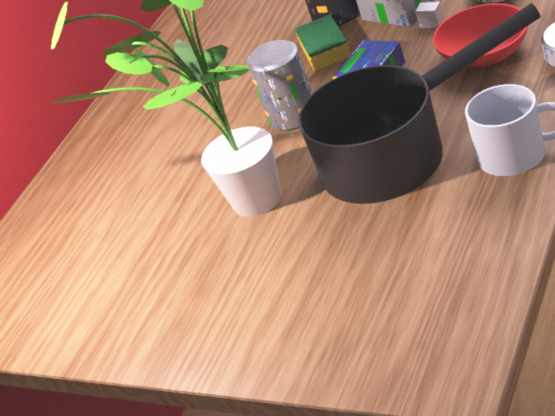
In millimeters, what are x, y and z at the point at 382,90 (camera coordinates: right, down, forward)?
(140, -157, 1529)

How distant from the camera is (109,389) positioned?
1.350 m

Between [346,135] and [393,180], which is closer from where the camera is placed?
[393,180]

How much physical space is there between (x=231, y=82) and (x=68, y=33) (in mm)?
274

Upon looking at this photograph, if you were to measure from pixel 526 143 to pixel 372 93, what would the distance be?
0.244 meters

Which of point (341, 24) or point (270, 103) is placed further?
point (341, 24)

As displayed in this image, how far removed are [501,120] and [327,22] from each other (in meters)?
0.414

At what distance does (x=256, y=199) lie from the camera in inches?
58.24

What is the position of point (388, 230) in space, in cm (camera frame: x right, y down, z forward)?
(13.6, 2.7, 139.8)

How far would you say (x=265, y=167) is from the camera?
1.457m

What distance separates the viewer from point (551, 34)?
155.0 centimetres

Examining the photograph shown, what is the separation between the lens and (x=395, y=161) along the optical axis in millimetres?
1407

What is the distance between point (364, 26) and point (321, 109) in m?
0.317

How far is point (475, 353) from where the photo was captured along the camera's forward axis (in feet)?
3.949

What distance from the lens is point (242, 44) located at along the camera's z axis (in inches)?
73.32

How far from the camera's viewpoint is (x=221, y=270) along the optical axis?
4.713ft

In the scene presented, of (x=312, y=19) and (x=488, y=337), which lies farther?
(x=312, y=19)
